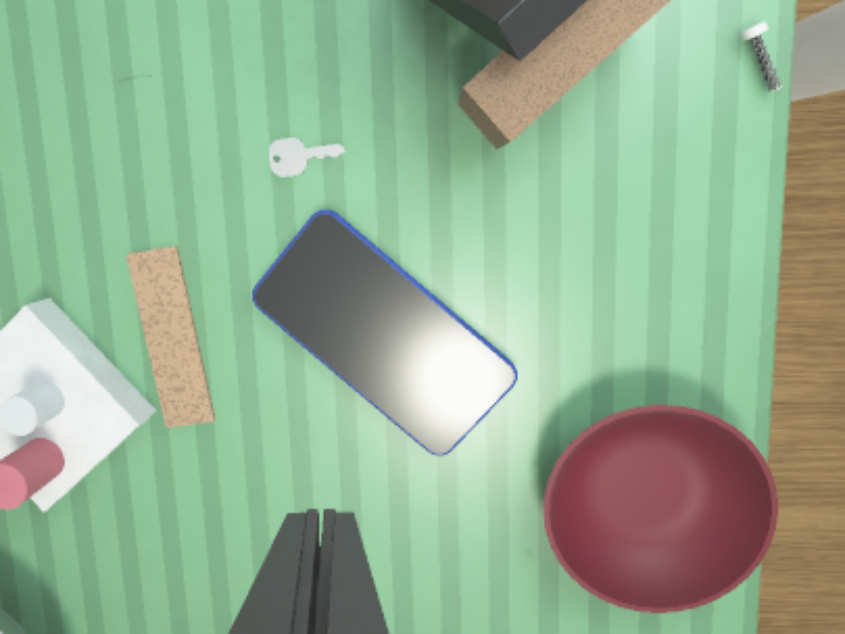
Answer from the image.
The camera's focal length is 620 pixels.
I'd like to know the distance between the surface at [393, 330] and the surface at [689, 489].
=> 184 mm
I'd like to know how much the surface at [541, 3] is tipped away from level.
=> 41 deg
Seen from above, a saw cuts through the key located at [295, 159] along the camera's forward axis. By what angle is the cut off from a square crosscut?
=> 6 deg
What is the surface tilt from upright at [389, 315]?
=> 90 deg
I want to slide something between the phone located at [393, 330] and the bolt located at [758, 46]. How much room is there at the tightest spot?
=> 183 mm
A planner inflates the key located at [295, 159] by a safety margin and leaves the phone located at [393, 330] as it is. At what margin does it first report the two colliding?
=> 22 mm
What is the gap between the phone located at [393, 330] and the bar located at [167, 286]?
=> 39 mm
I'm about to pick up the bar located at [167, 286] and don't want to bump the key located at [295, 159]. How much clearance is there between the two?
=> 70 mm
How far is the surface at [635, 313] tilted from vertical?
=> 90 deg
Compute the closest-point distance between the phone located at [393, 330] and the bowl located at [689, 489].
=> 40 mm
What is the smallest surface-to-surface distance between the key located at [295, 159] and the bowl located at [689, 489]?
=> 190 mm
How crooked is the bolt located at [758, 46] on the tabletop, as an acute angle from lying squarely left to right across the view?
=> 66 deg
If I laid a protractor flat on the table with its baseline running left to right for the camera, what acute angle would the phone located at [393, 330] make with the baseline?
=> 41 deg
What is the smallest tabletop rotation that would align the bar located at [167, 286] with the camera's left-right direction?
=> 81 deg
